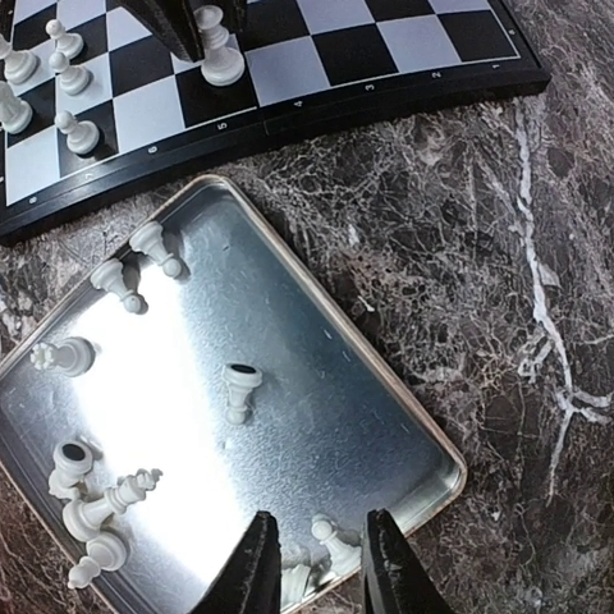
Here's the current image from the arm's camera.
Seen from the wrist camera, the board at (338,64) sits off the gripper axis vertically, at 10.9 cm up.
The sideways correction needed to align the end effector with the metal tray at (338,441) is 0.7 cm right.
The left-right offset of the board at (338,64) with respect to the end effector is 0.7 cm right.
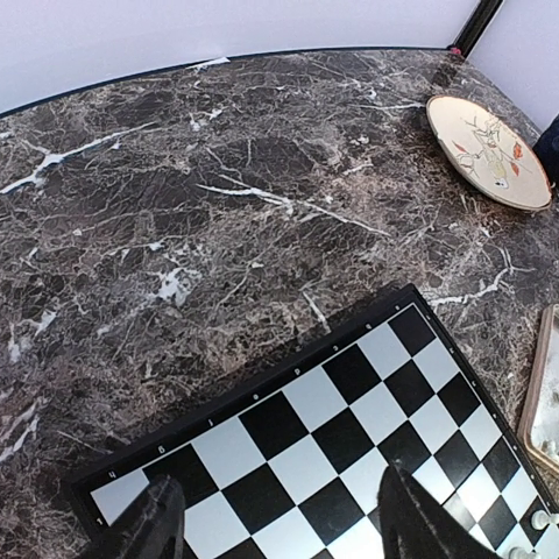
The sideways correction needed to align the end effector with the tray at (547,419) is 24.8 cm right.
